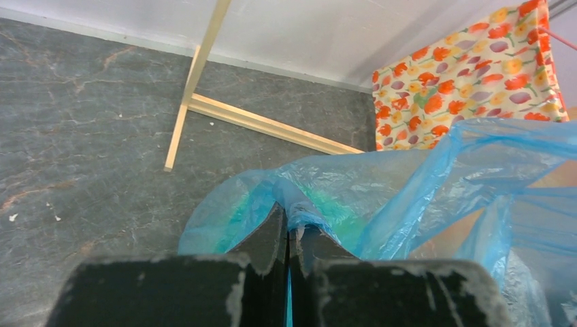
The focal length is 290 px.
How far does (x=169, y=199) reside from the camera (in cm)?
49.7

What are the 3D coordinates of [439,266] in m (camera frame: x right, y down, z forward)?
(0.016, 0.011, 0.033)

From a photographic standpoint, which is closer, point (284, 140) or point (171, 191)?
point (171, 191)

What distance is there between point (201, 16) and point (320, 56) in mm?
293

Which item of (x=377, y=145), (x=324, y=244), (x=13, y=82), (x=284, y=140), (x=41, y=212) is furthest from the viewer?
(x=377, y=145)

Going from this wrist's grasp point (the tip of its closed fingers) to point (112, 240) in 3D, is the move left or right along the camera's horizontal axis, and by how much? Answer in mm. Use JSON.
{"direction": "left", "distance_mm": 270}

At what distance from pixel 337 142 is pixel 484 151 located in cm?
48.0

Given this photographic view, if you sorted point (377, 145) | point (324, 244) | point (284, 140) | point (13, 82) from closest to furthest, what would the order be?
1. point (324, 244)
2. point (13, 82)
3. point (284, 140)
4. point (377, 145)

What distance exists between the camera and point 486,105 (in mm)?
537

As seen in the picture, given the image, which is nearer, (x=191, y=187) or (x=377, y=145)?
(x=191, y=187)

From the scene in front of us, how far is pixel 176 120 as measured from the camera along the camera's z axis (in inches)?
20.70

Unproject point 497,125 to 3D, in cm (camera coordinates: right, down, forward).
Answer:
(14.0, -2.7, 20.0)

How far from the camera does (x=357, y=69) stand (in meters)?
0.790

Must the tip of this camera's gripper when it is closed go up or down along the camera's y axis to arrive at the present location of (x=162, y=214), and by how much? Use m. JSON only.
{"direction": "down", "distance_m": 0.065}

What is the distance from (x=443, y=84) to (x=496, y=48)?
10.8cm

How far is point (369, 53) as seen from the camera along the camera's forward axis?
0.735 m

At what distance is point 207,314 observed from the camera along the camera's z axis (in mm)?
29

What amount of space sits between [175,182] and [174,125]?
111 mm

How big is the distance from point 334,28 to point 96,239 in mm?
593

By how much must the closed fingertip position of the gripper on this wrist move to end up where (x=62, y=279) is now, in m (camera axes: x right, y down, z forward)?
(-0.312, 0.138, 0.247)

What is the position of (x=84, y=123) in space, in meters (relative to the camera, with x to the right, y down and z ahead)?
(-0.337, -0.066, 0.469)

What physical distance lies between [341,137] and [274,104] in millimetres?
194

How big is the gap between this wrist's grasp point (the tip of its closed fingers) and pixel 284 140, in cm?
51.2

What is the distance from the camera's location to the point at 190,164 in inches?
21.01

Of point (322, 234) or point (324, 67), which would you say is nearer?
point (322, 234)

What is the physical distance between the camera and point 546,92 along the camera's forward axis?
45.6cm

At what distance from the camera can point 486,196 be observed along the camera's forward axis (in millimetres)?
197
